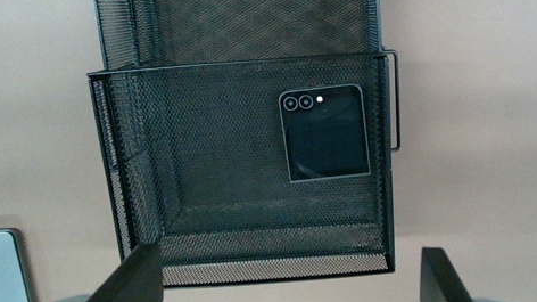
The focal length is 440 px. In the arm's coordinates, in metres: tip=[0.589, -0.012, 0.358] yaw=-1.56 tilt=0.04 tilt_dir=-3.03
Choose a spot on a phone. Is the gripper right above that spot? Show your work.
Phone: at (323, 117)
Going straight down, the gripper lands at: (308, 127)
Error right in the picture ~ 0.013 m
Error up in the picture ~ 0.008 m
Picture right, in the arm's axes = (cos(yaw), sin(yaw)) = (cos(-1.56), sin(-1.56)) = (0.011, -1.000)
Picture up, in the arm's axes = (-sin(yaw), cos(yaw)) = (1.000, 0.011)
Move = error right * picture right + error up * picture up = 0.013 * (0.011, -1.000) + 0.008 * (1.000, 0.011) = (0.008, -0.013) m
Goal = tip + move = (0.589, -0.012) + (0.008, -0.013) = (0.597, -0.025) m
Length of the move = sqrt(0.008**2 + (-0.013)**2) = 0.015 m
Lined up (within 0.02 m)? 0.015 < 0.02, so yes
